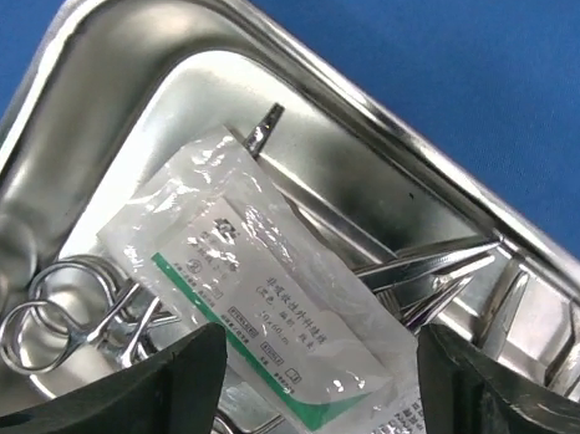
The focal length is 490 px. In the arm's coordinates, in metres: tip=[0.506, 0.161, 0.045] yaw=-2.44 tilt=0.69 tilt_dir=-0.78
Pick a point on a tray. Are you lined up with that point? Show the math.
Tray: pixel (120, 86)
Where the gripper would land if it went straight down: (324, 317)
Gap right in the picture ≈ -0.056 m
Gap up in the picture ≈ 0.071 m
Picture right, in the arm's axes = (cos(yaw), sin(yaw)) = (cos(-2.44), sin(-2.44)) = (-0.764, -0.645)
Picture up, in the arm's axes = (-sin(yaw), cos(yaw)) = (0.645, -0.764)
Move = gap right * picture right + gap up * picture up = -0.056 * (-0.764, -0.645) + 0.071 * (0.645, -0.764) = (0.089, -0.018) m
New position = tip + move = (0.506, 0.161) + (0.089, -0.018) = (0.595, 0.143) m
Length of the move = sqrt(0.089^2 + (-0.018)^2) = 0.091 m
Lined up (within 0.02 m)? 0.091 >= 0.02, so no
